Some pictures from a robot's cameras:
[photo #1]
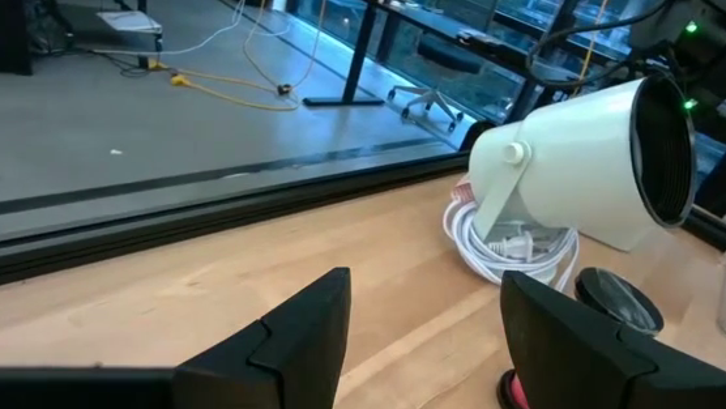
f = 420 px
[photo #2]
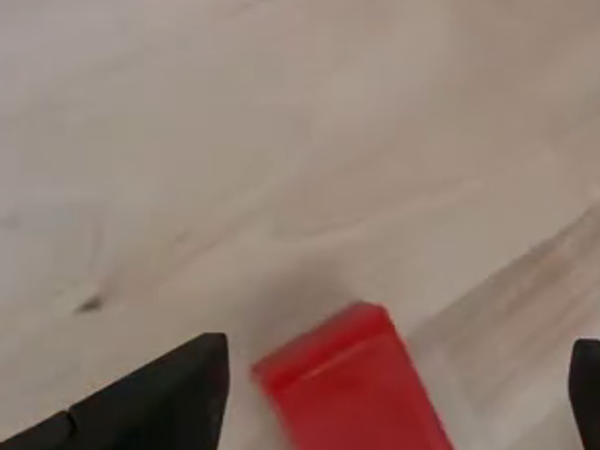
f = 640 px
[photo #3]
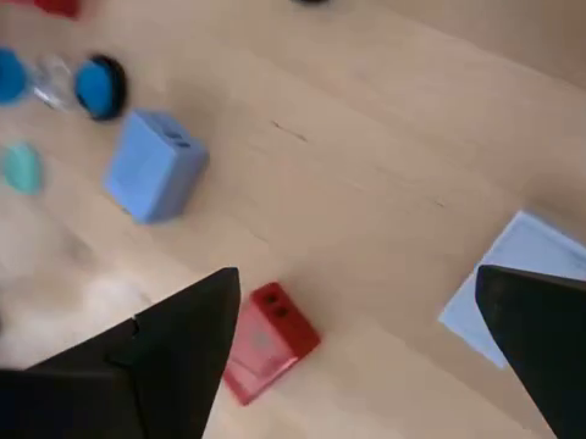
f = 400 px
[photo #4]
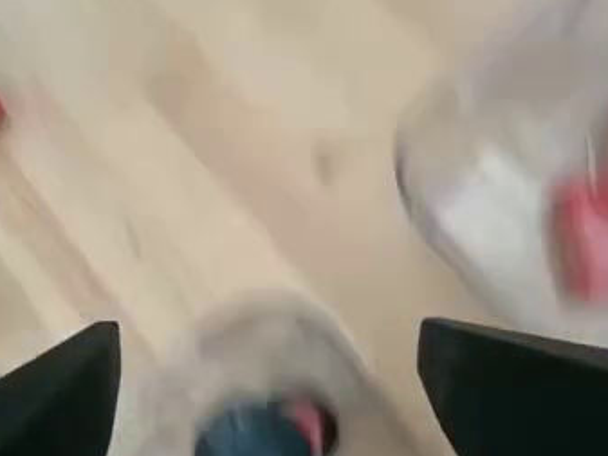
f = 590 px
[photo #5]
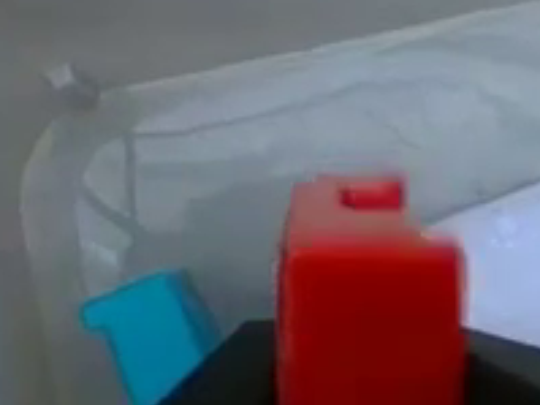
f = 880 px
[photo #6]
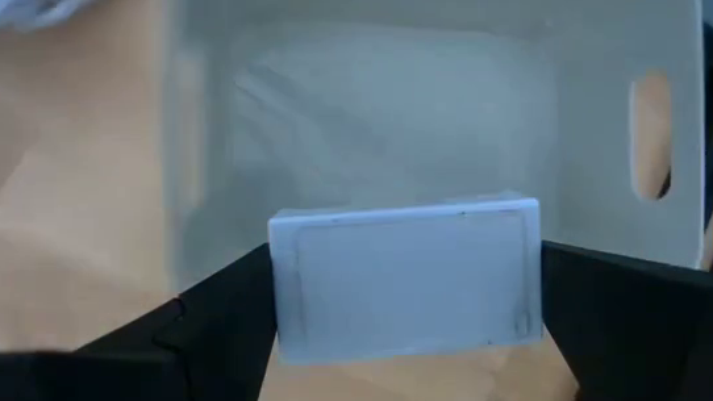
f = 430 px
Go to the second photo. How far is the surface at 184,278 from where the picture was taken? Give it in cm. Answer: About 15.3 cm
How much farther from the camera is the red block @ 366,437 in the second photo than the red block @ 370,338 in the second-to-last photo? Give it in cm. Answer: 6.9 cm
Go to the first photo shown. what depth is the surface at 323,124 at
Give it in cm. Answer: About 279.7 cm
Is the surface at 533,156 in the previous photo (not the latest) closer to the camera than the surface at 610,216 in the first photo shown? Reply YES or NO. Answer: YES
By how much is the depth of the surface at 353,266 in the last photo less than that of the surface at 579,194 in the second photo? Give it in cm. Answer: 9.2 cm
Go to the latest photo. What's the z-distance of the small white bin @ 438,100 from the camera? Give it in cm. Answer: About 22.4 cm
